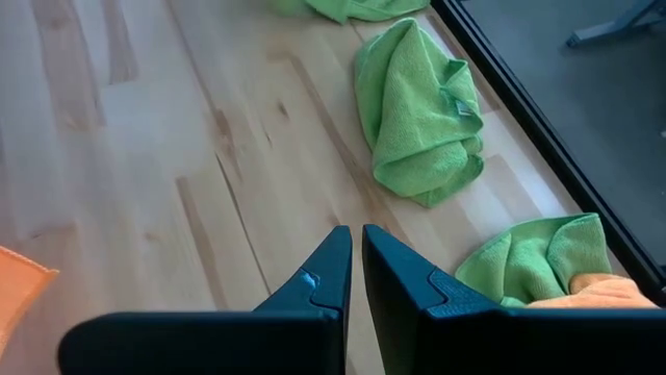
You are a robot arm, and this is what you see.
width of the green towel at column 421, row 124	14 centimeters
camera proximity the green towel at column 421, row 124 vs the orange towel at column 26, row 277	the orange towel
